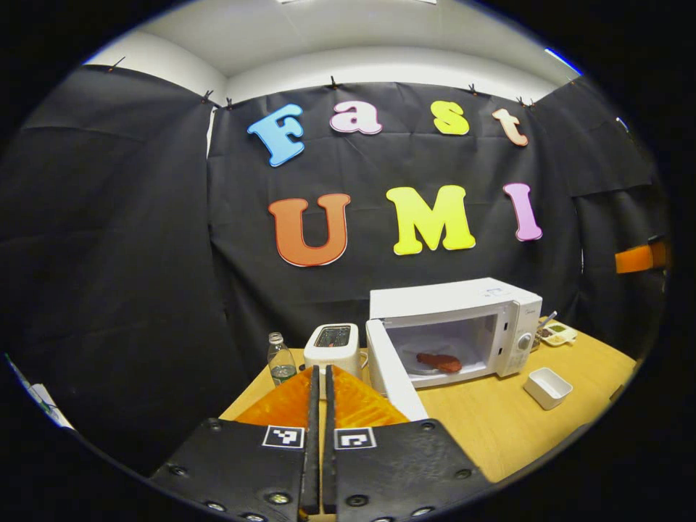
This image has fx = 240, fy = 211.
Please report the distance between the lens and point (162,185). 0.559 metres
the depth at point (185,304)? 0.629 metres
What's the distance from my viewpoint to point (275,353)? 0.415 metres
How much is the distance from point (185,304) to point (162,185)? 0.476 metres
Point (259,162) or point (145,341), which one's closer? point (145,341)
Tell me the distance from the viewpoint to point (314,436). 0.063 metres
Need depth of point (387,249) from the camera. 0.834 metres
